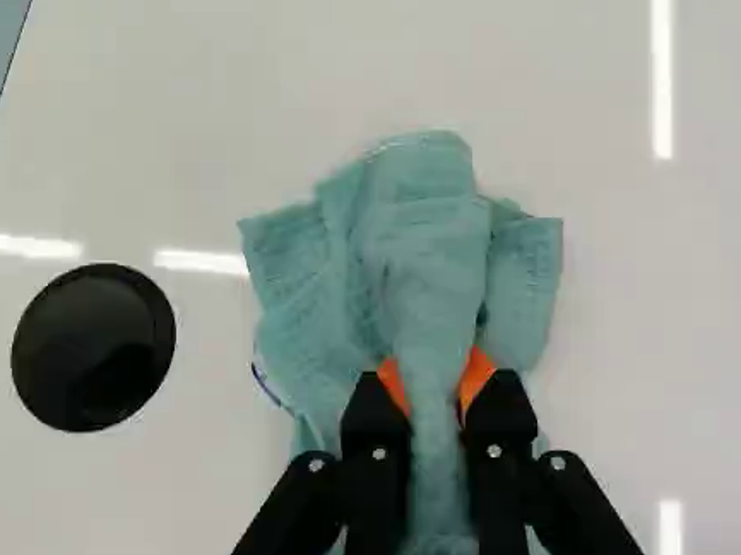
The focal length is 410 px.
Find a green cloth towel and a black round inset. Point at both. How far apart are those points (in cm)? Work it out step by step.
Green cloth towel: pixel (411, 268), depth: about 15.3 cm
Black round inset: pixel (93, 350), depth: about 21.6 cm
Gap in the image plane: about 17.8 cm
Depth gap = 21.6 - 15.3 = 6.3 cm
Distance = sqrt(gap in the image plane^2 + depth gap^2) = sqrt(17.8^2 + 6.3^2) = 18.9 cm
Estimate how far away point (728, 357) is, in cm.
21.6
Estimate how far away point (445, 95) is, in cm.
24.8
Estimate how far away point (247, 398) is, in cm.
21.2
